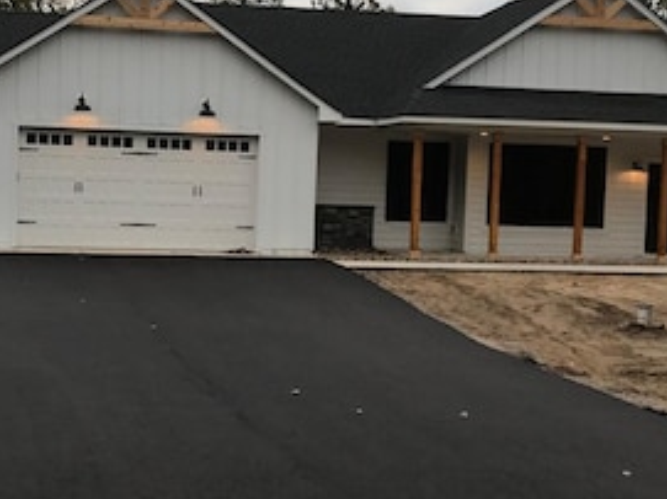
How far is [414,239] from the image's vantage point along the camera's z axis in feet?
65.3

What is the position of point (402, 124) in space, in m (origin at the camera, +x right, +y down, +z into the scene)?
(1.15, -2.13, 19.60)

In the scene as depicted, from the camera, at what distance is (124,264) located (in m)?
17.5

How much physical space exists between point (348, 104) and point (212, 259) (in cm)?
429

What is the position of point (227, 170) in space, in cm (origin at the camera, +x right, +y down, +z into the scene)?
(-186, -137, 1986)

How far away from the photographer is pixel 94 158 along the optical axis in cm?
1938

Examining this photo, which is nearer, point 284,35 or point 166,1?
point 166,1

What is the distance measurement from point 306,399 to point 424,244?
1341cm

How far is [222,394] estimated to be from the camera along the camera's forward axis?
8631 millimetres

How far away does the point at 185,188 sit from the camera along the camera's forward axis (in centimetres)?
1972

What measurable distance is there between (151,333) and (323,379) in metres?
2.62

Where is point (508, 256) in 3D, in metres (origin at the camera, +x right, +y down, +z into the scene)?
(3.12, 0.13, 20.89)

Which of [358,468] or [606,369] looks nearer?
[358,468]

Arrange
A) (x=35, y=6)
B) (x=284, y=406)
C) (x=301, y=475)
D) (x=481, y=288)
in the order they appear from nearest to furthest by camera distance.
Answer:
(x=301, y=475), (x=284, y=406), (x=481, y=288), (x=35, y=6)

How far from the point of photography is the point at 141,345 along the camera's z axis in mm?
10673

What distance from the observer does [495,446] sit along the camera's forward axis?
7.37 metres

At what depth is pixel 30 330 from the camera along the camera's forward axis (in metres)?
11.2

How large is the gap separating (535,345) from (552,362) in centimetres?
108

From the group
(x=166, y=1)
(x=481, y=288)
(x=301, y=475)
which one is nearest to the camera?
(x=301, y=475)

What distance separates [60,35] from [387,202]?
22.2 ft

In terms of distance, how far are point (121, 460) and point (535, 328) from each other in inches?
296

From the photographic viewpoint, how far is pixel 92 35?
1912cm

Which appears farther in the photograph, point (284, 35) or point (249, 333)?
point (284, 35)
